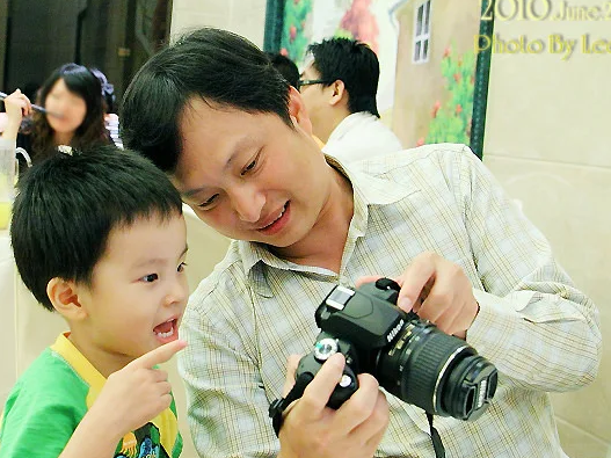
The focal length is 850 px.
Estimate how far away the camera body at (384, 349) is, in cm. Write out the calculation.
Opposite edges: (300, 361), (495, 392)
Actual span ≈ 18.8 cm
Span in pixels = √((495 - 300)² + (392 - 361)²) = 197 px
Depth = focal length · actual span / span in pixels = 850 · 18.8 / 197 = 81.1 cm
